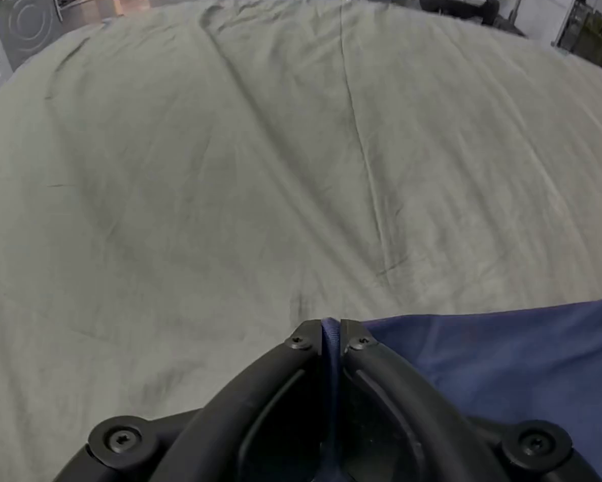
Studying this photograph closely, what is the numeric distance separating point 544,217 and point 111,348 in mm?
360

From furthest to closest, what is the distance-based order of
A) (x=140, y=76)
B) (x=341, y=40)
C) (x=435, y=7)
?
(x=435, y=7), (x=341, y=40), (x=140, y=76)

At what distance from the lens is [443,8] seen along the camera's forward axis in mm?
1709

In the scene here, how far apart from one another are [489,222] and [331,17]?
489mm

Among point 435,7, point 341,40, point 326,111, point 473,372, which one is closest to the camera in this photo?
point 473,372

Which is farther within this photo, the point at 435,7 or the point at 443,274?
the point at 435,7

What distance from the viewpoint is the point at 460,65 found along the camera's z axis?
349mm

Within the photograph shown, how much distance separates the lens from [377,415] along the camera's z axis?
7.3 cm

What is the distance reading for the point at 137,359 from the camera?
157 mm

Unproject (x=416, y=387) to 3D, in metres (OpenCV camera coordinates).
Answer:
(0.029, 0.040, 0.067)

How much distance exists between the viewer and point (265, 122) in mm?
260

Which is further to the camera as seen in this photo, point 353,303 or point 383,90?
point 383,90

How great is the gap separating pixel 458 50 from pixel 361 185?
0.405 meters

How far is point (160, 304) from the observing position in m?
0.175

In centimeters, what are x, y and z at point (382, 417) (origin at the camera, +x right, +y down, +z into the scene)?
(2.1, 5.1, 7.1)

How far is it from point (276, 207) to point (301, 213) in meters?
0.019

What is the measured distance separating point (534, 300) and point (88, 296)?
32.5 cm

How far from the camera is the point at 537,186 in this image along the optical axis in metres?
0.221

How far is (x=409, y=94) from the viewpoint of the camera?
29.2 centimetres

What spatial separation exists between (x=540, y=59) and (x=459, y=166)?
59.1cm

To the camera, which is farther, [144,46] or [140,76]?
[144,46]

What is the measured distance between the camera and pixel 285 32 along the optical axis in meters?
0.388

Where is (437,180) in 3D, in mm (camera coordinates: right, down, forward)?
(116, -50, 224)
